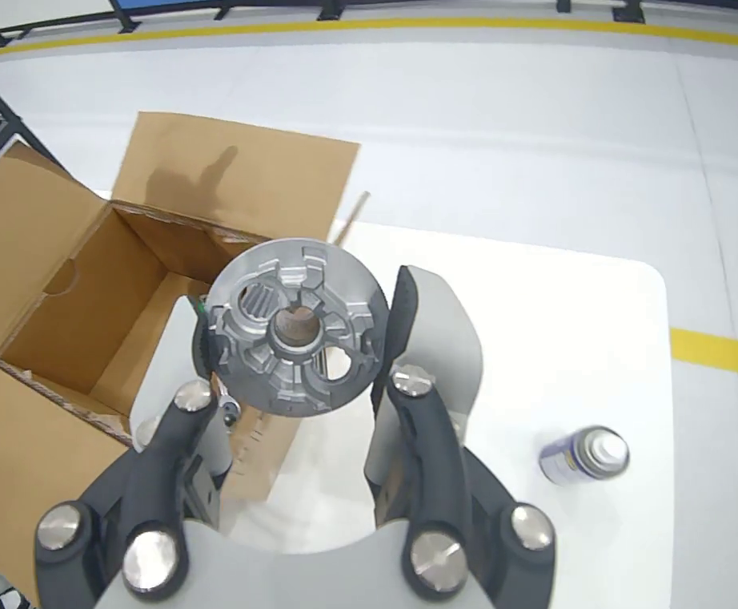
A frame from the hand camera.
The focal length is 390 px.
Could you work out the distance between pixel (524, 42) and pixel (424, 87)? Answer in metres. Digits only.
Answer:
0.57
From the camera, how far is pixel (18, 118)? Answer in metres. Digits only.
Answer:
0.66
Could you estimate how far pixel (673, 377) is from the camera? Answer in metres. Digits only.
Answer:
1.07
